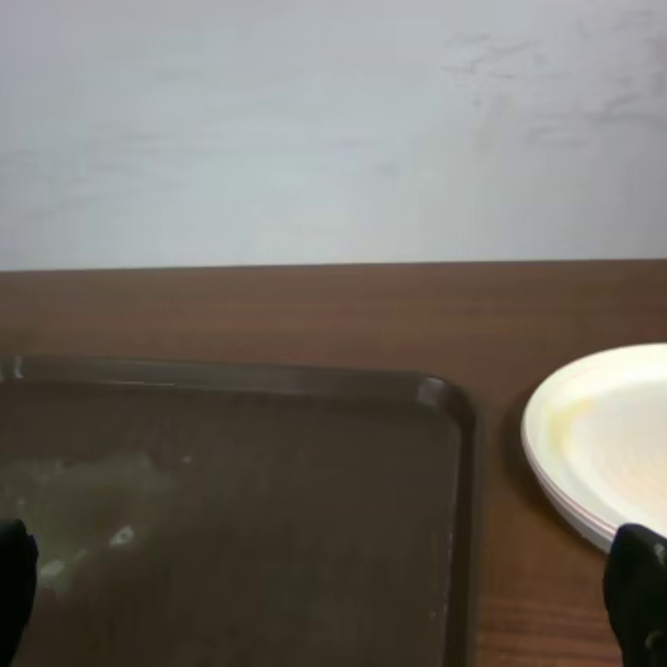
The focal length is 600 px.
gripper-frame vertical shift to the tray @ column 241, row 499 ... down by 0.160 metres
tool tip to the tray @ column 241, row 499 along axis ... 0.202 metres
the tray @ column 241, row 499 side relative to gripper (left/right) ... left
